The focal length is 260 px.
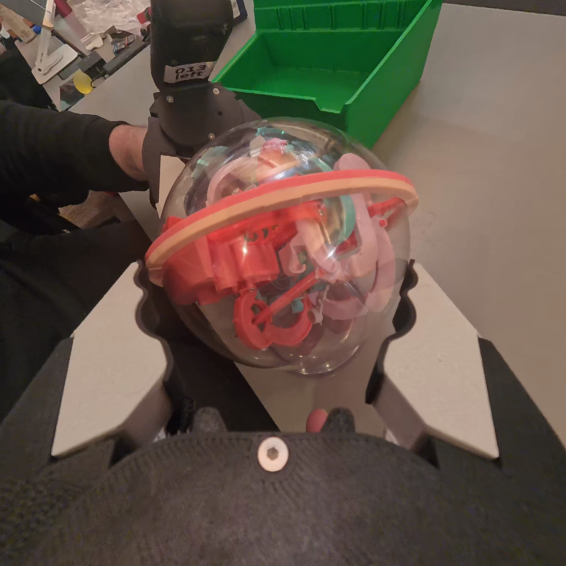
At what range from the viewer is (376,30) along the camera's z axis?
12.75 inches

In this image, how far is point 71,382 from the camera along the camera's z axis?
6.5 cm

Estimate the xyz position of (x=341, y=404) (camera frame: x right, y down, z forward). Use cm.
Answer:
(5.0, 10.2, 22.1)

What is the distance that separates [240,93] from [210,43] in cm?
12.3

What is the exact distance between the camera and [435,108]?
1.036 ft

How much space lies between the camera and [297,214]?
10.6cm

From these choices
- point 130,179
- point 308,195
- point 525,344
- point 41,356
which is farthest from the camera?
point 130,179

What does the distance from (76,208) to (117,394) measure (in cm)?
221.8

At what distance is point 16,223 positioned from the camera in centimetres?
49.1

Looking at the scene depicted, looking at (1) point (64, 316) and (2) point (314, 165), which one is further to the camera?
(1) point (64, 316)

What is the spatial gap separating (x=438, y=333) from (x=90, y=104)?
885 mm

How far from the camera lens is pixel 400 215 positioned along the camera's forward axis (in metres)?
0.129

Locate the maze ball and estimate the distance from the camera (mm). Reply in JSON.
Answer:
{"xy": [285, 245], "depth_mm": 112}

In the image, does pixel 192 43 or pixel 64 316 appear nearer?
pixel 192 43

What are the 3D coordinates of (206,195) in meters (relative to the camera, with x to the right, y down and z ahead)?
(-0.039, -0.045, 0.129)

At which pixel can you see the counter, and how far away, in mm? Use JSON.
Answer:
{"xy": [499, 169], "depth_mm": 263}

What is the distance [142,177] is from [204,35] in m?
0.201

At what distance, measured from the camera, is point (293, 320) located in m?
0.124

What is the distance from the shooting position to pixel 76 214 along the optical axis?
5.528ft

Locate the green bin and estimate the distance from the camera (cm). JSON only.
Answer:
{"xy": [334, 54], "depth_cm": 37.6}
